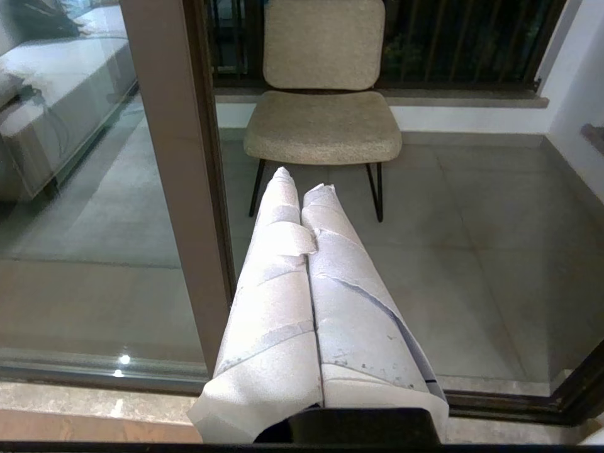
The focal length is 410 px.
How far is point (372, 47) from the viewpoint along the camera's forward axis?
197.0 cm

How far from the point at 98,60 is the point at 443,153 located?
2119 mm

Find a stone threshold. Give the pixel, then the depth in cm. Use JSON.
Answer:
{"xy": [49, 400], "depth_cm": 117.2}

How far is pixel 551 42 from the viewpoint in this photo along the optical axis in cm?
221.0

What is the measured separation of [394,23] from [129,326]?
1962mm

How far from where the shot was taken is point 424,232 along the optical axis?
1.90 m

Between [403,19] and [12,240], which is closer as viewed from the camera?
[12,240]

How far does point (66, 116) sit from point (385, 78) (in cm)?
202.7

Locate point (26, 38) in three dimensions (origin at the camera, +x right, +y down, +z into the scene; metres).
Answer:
(-0.389, -0.267, 0.550)

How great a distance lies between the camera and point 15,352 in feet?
3.81

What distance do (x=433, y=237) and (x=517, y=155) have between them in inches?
34.98

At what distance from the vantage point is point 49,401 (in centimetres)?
116.9

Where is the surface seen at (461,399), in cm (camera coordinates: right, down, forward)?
(48.1, 52.8, 128.5)

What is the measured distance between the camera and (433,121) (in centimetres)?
241.8

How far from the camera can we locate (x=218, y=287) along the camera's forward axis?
880 mm

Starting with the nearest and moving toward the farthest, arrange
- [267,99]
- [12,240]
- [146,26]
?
1. [146,26]
2. [12,240]
3. [267,99]

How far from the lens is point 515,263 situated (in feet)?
5.80

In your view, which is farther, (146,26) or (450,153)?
(450,153)
